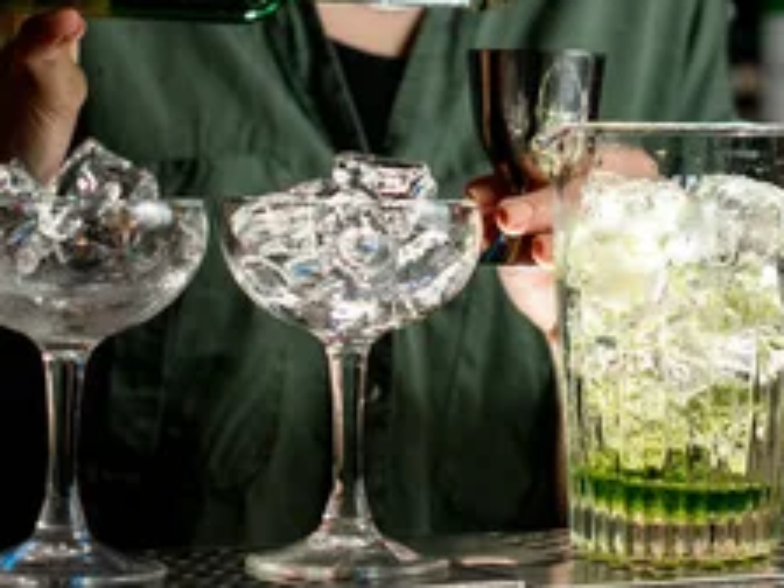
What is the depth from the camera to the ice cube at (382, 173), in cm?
110.7
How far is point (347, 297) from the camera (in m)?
1.098
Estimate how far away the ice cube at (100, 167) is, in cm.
107.2
